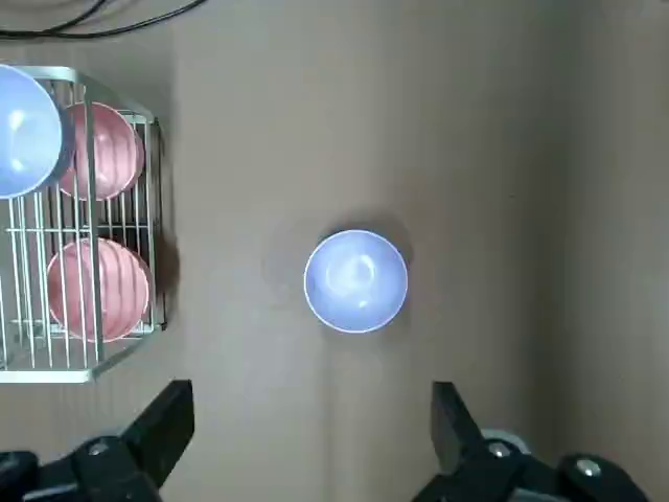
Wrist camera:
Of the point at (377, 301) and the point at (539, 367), the point at (377, 301) is higher.
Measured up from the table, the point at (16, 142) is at 14.7 centimeters.
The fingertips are 43.2 centimeters off the table.
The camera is 58.3 centimeters above the table.
